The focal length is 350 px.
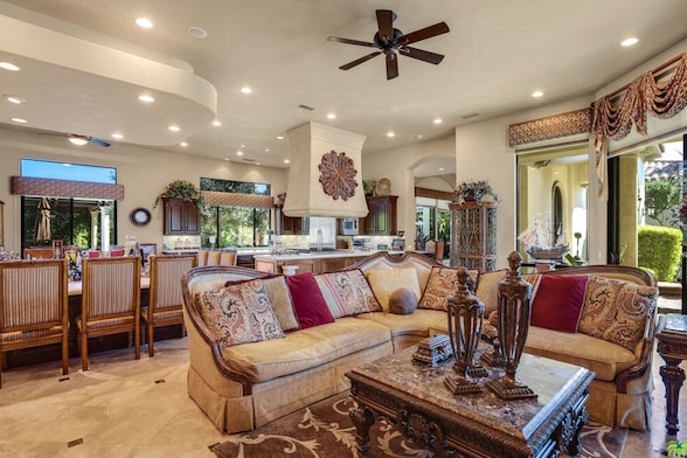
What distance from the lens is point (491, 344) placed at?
2271 millimetres

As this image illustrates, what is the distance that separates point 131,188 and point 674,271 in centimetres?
1000

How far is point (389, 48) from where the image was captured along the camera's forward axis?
3.32 meters

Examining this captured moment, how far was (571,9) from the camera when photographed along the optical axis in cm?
303

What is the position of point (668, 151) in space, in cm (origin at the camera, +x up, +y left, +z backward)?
(93, -390, -402)

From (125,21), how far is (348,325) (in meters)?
3.45

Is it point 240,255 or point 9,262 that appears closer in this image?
point 9,262

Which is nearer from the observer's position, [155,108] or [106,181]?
[155,108]

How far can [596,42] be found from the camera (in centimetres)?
357

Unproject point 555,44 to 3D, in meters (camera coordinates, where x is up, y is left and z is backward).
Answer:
(1.96, -2.26, -3.63)

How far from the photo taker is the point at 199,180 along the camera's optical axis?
9.16m

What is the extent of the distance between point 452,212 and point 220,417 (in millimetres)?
5071

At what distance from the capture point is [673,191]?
3.96m

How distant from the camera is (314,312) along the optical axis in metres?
3.00

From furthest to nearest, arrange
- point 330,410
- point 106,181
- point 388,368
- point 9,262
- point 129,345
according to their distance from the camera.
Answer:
point 106,181 → point 129,345 → point 9,262 → point 330,410 → point 388,368

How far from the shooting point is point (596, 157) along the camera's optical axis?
4759mm

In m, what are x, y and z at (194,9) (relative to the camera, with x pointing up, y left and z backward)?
(1.91, 1.30, -3.08)

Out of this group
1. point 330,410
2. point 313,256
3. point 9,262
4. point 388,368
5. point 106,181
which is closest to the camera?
point 388,368

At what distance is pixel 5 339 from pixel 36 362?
2.38 feet

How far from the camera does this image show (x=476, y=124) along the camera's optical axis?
625 cm

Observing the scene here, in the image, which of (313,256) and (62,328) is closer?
(62,328)

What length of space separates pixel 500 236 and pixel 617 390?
157 inches

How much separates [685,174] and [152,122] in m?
5.39
